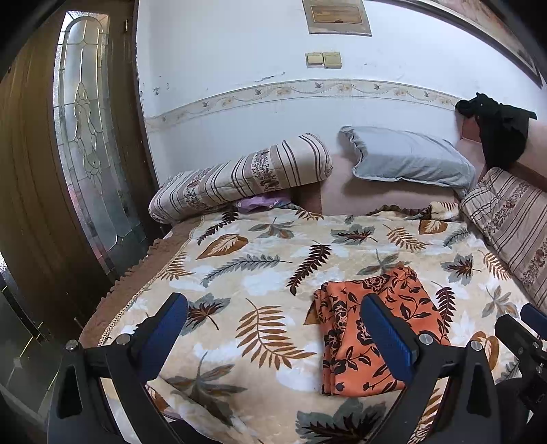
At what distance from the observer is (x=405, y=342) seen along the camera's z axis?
64 mm

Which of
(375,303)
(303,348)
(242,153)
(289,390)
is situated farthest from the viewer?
(242,153)

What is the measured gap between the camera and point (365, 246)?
0.597 meters

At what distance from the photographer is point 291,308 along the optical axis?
17.06 inches

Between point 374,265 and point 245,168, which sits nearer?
point 374,265

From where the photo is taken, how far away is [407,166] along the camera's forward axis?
2.045 feet

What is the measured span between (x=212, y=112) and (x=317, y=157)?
0.710m

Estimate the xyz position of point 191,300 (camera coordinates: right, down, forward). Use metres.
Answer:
(-0.200, 0.160, 0.471)

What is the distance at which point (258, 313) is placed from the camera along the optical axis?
428mm

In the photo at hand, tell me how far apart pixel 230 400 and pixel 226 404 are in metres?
0.010

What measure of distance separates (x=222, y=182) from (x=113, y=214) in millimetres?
644

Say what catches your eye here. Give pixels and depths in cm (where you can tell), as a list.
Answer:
- grey pillow (410,161): 61.2 cm
- glazed wooden door (85,137)
- striped bolster (239,178): 68.3 cm
- leaf-patterned blanket (260,266): 56.8 cm

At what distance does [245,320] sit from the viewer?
0.412m

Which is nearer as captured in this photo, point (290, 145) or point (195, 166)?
point (290, 145)

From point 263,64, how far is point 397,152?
30.45 inches

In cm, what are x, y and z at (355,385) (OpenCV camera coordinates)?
(11.1, 20.1, 21.3)

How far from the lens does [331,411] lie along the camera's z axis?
0.228m

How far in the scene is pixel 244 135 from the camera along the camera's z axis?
3.317 ft
